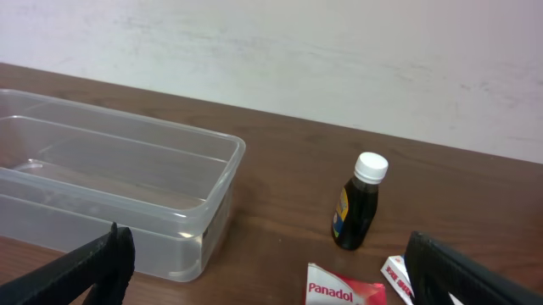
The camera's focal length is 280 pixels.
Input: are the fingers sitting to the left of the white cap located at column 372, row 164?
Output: yes
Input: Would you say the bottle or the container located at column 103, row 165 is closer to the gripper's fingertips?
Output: the bottle
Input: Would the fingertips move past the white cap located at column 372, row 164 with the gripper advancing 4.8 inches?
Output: no
